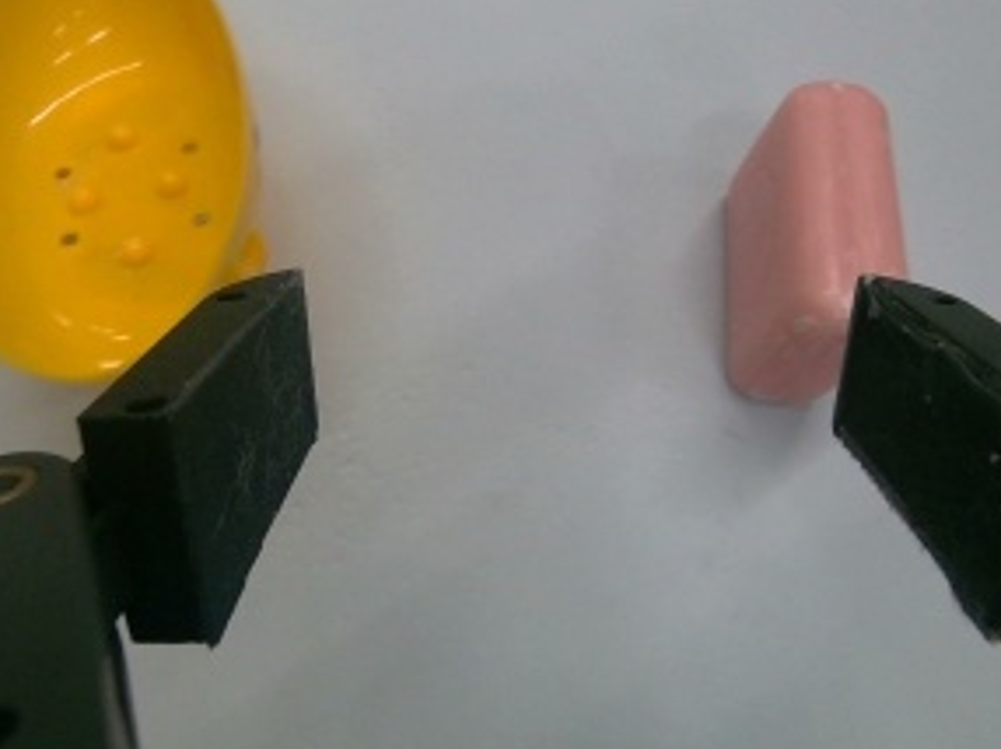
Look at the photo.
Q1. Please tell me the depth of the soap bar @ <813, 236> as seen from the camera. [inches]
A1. It's about 7.3 in away.

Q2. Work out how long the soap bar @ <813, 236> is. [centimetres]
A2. It's 8.4 cm long.

